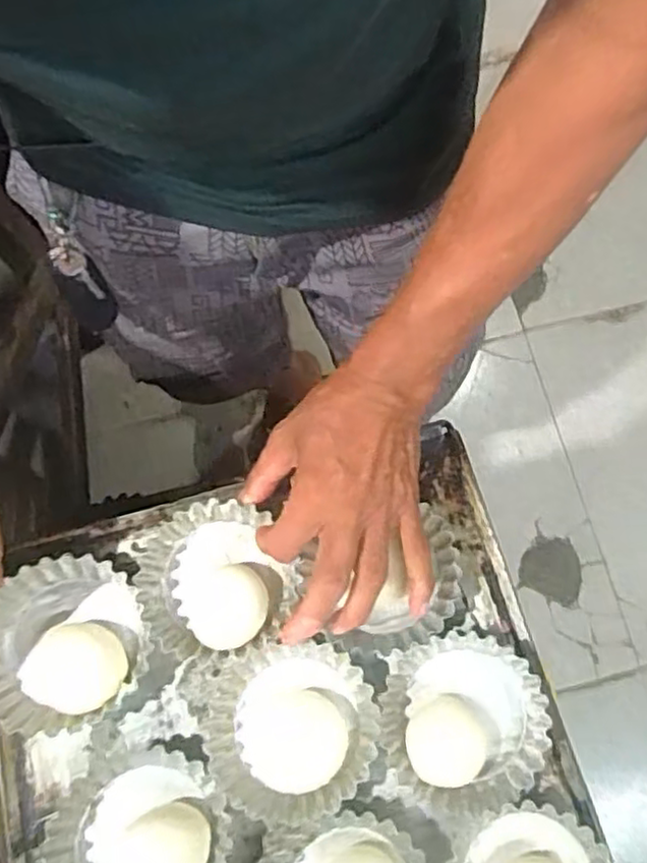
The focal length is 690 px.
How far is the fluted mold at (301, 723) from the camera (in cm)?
42.9
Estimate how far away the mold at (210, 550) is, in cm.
44.9
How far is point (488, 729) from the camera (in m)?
0.418
